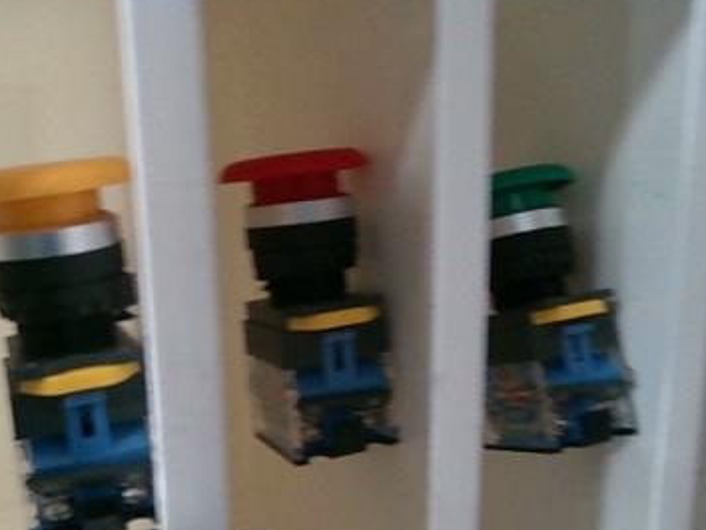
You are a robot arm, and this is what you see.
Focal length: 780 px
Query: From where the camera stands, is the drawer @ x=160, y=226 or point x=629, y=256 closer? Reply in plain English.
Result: The drawer @ x=160, y=226 is nearer.
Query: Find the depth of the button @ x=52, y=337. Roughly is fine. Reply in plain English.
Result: Looks like 149 millimeters.
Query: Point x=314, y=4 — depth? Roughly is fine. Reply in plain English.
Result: 201 millimeters, roughly.
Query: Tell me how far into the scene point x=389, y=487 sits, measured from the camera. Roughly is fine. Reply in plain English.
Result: That's 193 millimeters.
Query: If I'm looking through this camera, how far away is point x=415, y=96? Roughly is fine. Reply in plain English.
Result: Depth: 171 millimeters.
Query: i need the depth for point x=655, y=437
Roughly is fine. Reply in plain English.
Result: Close to 208 millimeters.
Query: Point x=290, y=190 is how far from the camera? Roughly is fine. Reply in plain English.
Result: 195 millimeters from the camera.
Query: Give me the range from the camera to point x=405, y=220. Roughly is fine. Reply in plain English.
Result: It's roughly 181 millimeters from the lens.
